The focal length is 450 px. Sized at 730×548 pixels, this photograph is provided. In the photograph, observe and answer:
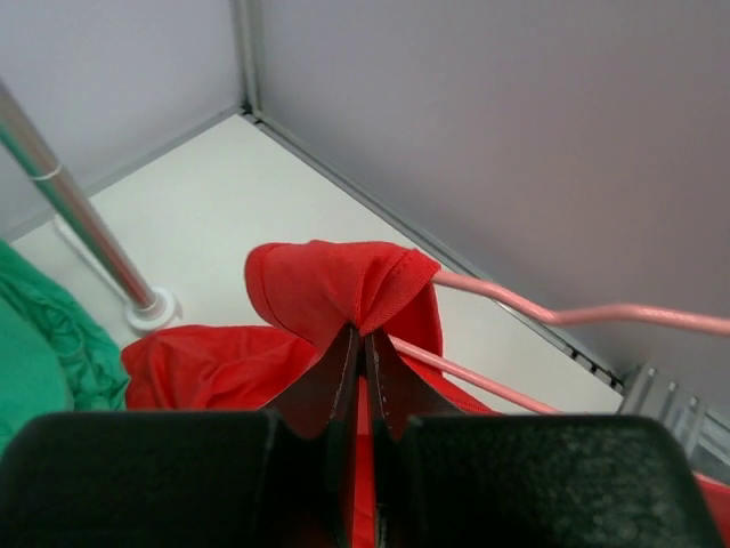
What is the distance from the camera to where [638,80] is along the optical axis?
1.286 feet

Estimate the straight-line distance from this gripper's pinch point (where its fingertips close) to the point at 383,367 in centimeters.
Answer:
4.7

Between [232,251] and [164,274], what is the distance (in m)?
0.087

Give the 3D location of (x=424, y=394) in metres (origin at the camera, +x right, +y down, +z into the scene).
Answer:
(0.011, 0.022, 0.087)

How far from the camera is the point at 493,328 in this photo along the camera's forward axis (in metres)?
0.587

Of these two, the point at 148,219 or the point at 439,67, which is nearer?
the point at 439,67

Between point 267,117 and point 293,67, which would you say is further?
point 267,117

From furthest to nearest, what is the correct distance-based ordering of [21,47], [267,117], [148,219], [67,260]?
[267,117] > [148,219] > [67,260] > [21,47]

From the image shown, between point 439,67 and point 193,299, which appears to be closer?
point 439,67

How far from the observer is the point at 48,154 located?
29.4cm

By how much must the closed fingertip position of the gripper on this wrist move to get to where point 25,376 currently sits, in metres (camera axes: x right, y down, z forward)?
(-0.272, 0.059, 0.204)

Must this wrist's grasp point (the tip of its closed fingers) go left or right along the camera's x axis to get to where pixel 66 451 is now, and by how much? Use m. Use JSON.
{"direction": "left", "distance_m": 0.020}

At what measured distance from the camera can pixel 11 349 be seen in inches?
13.73

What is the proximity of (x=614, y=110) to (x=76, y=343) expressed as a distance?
54.2cm

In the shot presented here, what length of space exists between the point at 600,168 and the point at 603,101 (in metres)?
0.071

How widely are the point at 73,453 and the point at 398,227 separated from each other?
2.131 feet

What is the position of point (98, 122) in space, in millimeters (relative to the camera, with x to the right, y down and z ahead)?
(-353, -207, 580)

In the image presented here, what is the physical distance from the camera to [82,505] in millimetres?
30

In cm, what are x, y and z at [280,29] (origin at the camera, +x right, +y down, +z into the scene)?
(-12.7, -36.2, 63.9)

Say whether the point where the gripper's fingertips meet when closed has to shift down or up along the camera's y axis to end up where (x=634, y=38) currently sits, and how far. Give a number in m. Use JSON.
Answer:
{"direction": "up", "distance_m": 0.222}

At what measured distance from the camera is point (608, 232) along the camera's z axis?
1.655ft

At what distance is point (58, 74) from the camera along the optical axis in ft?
1.664

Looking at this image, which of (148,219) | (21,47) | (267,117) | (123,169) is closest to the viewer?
(21,47)

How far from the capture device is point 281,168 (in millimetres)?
681

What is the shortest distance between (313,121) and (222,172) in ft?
0.560

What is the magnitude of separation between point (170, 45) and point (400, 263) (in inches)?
24.27

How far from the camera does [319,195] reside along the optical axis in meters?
0.663
